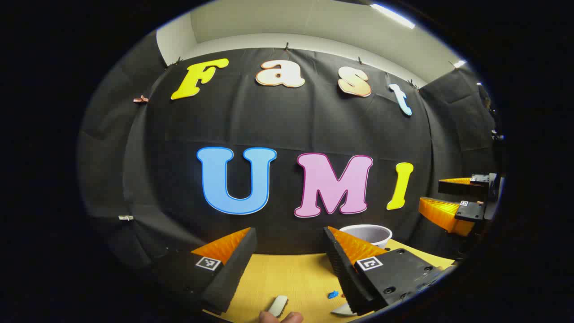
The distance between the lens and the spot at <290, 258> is 58 cm.
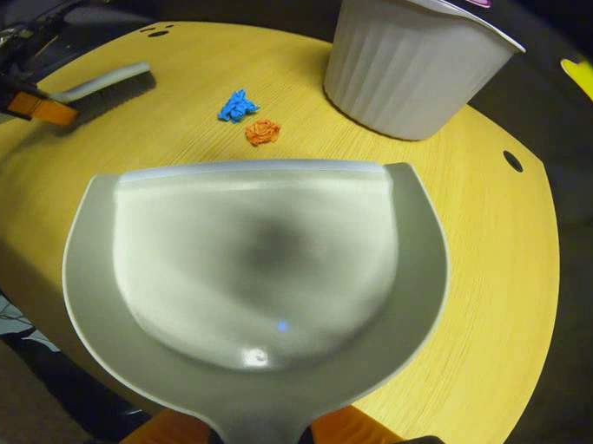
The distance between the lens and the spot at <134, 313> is 14 cm.
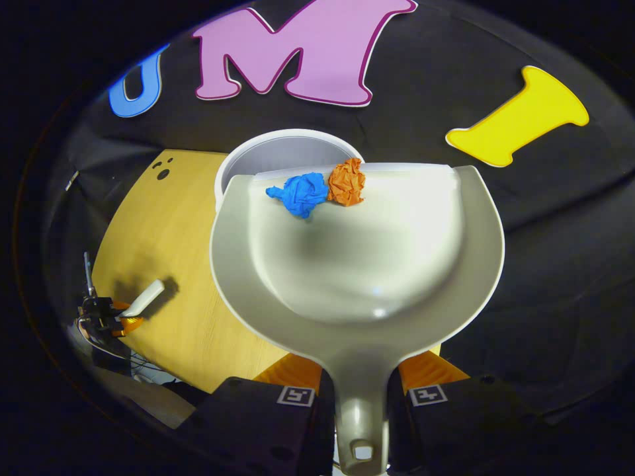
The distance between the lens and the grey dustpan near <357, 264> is 16 cm.
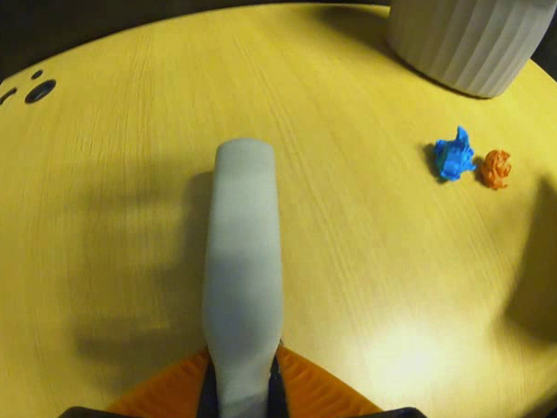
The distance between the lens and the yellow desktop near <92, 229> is 18 cm.
